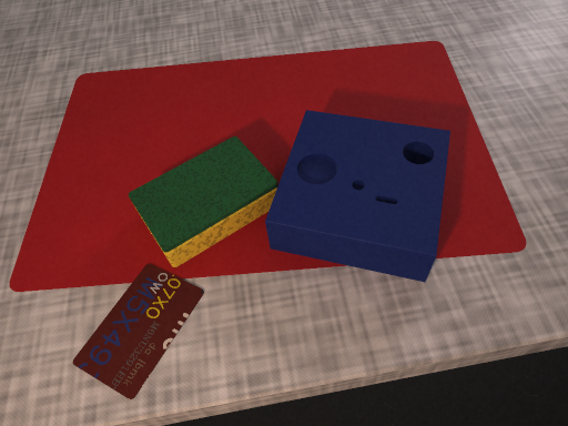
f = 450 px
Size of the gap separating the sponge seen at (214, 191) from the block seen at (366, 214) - 0.4 centimetres
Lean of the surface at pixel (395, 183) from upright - 90°
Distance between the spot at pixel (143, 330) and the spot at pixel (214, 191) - 11.3 centimetres
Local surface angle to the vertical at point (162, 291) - 90°
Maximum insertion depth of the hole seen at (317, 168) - 0.5 centimetres
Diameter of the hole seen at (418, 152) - 2.3 centimetres
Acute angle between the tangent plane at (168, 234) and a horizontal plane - 0°
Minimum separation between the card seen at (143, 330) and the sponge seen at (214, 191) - 0.5 centimetres
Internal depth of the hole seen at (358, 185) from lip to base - 0.5 centimetres
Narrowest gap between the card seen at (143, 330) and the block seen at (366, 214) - 5.9 centimetres
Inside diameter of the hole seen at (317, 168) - 3.0 centimetres
